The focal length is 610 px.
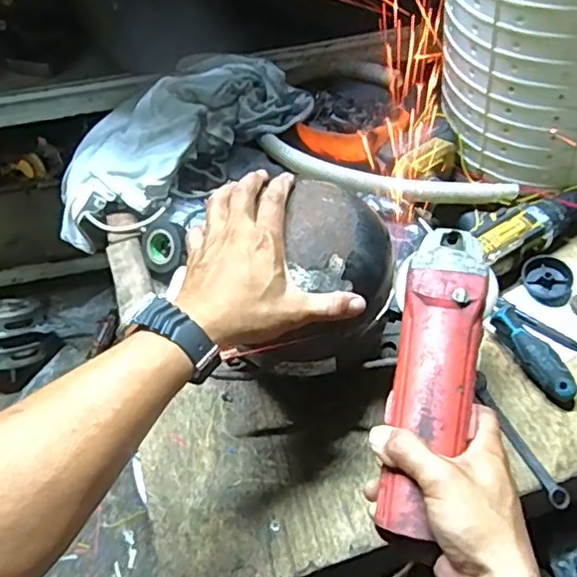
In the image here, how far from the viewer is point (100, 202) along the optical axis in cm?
77.8

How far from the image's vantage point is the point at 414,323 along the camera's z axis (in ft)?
1.519

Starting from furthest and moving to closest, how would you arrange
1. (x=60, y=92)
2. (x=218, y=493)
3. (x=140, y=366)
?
(x=60, y=92), (x=218, y=493), (x=140, y=366)

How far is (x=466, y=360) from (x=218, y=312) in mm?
186

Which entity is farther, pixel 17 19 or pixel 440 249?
pixel 17 19

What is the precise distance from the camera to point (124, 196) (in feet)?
2.514

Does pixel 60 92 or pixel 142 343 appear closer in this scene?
pixel 142 343

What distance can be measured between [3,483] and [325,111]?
58.9 centimetres

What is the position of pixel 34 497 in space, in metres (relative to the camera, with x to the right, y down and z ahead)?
(-0.140, 0.115, 0.348)

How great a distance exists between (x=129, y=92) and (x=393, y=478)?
68.4 centimetres

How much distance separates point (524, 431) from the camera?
23.45 inches

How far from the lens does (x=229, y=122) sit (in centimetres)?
77.1

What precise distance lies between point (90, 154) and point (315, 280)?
1.497ft

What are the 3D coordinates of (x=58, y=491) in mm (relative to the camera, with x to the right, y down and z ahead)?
(-131, 115, 357)

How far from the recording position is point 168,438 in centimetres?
63.2

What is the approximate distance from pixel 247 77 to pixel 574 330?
50.9 cm

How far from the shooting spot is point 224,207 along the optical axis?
1.703ft

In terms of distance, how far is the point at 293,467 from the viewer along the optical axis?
0.602 metres

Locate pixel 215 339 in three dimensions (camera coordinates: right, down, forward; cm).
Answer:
(-5.2, 3.6, 44.0)

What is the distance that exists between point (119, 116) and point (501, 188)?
0.512 m

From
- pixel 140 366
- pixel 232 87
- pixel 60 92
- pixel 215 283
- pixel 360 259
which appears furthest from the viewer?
pixel 60 92

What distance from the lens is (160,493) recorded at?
1.969 ft

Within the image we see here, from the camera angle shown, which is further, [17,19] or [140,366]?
[17,19]
